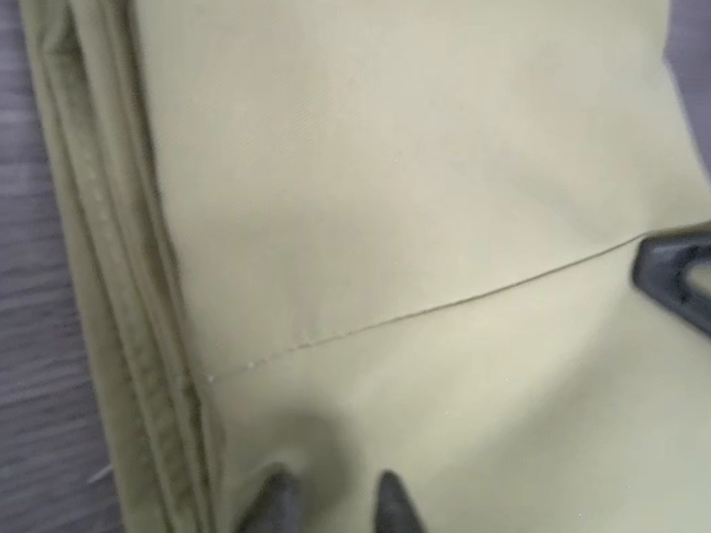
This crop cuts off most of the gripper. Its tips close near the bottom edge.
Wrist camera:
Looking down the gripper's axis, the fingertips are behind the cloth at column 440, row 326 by 1.1 in.
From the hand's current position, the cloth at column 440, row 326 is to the right.
